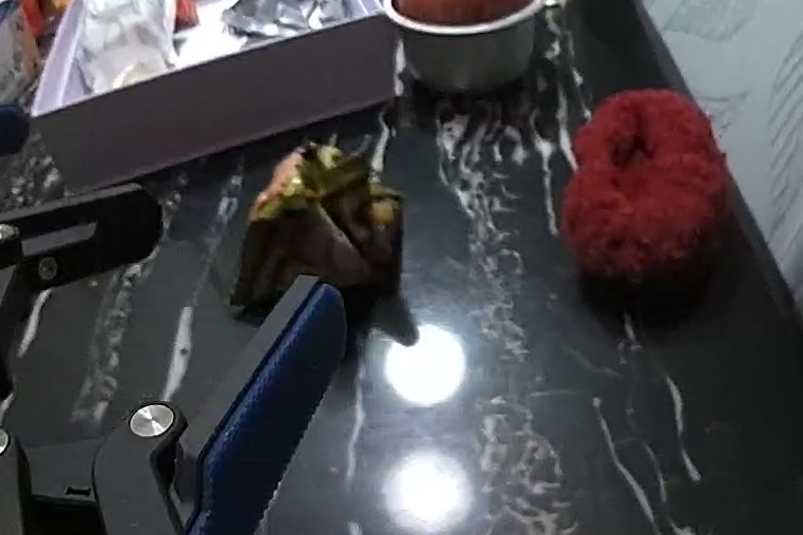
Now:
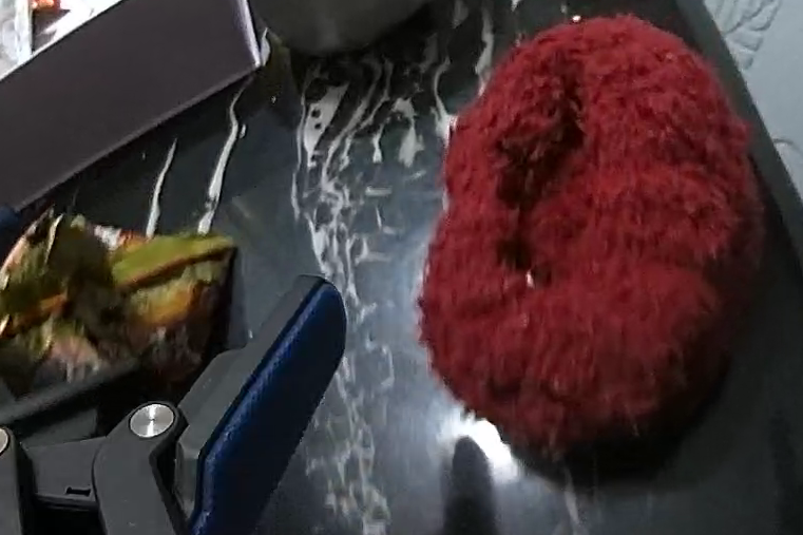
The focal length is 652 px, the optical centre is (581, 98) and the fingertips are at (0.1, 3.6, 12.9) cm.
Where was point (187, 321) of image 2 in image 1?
[390, 227]
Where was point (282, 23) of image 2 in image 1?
[428, 68]
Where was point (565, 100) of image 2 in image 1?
[640, 125]
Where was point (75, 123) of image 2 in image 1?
[255, 106]
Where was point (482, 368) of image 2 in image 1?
[607, 232]
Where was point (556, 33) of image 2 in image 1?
[629, 93]
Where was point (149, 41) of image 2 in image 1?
[331, 61]
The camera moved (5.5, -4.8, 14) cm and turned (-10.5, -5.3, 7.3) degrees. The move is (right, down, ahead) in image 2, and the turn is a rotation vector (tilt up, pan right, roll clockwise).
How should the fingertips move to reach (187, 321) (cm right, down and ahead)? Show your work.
Same point in image 1: (390, 227)
Lens distortion: too large to triangulate
Depth by eye ≈ 14.5 cm
Right of the camera ≈ -10.7 cm
Down from the camera ≈ 6.0 cm
From the fingertips = (right, down, depth) − fingertips = (-10.7, 6.0, 14.5) − (0.1, 3.6, 12.9) = (-10.8, 2.4, 1.6) cm
Is that point where the fingertips would close? no
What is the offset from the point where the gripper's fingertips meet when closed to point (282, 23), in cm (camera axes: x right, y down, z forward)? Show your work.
Same point in image 1: (428, 68)
Lens distortion: too large to triangulate
Depth by eye ≈ 22.3 cm
Right of the camera ≈ -11.1 cm
Down from the camera ≈ -2.8 cm
From the fingertips = (right, down, depth) − fingertips = (-11.1, -2.8, 22.3) − (0.1, 3.6, 12.9) = (-11.2, -6.4, 9.4) cm
Is that point where the fingertips would close? no
